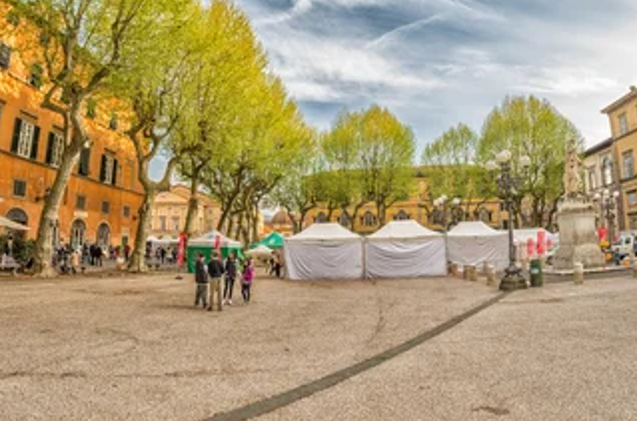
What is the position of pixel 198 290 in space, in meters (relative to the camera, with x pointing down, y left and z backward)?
(1.92, 2.98, -13.35)

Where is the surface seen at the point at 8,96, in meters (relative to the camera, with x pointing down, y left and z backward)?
(-6.34, 17.10, -28.61)

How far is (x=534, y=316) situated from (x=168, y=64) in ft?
58.6

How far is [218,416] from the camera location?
4.83m

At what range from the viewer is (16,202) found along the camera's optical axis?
29.5m

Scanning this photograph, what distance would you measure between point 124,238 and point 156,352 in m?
35.0

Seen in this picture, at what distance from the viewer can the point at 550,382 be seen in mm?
5804

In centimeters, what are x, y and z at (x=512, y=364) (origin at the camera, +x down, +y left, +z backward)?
(184, -235, -670)

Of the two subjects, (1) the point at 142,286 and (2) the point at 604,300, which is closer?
(2) the point at 604,300

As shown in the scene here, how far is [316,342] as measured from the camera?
871 centimetres

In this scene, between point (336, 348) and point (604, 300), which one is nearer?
point (336, 348)

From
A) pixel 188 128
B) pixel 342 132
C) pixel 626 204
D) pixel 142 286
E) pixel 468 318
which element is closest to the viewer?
pixel 468 318

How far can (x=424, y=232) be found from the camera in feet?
87.8

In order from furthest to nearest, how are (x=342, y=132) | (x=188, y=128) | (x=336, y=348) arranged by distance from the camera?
(x=342, y=132) → (x=188, y=128) → (x=336, y=348)

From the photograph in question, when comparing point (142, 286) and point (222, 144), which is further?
point (222, 144)

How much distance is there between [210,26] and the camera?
24.5 m

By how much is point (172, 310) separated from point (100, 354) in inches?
211

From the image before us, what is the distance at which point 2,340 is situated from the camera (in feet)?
26.0

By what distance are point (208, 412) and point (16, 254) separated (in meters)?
26.3

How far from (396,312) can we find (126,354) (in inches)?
271

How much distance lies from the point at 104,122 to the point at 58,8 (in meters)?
19.2

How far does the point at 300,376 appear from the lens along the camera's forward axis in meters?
6.38

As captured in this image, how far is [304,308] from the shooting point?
13.7 metres
